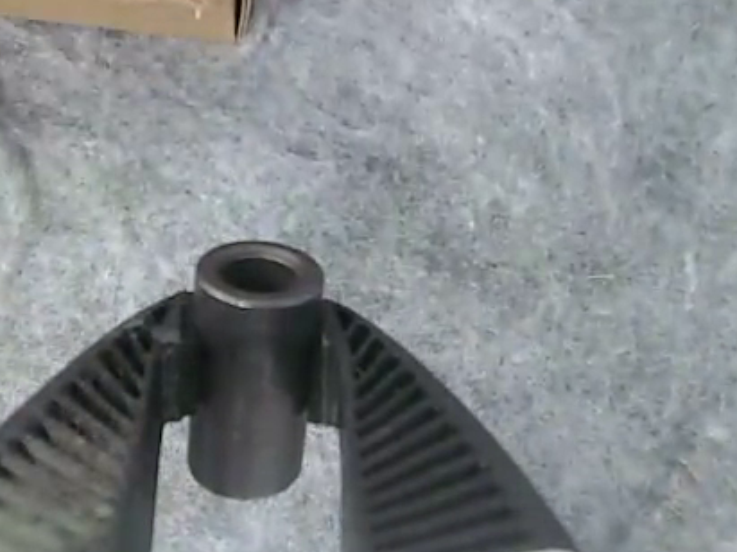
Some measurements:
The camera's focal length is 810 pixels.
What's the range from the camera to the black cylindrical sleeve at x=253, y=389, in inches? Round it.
5 in from the camera.
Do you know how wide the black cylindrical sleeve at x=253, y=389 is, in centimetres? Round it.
Close to 2 cm.
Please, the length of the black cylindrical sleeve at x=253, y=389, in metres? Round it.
Around 0.04 m long.
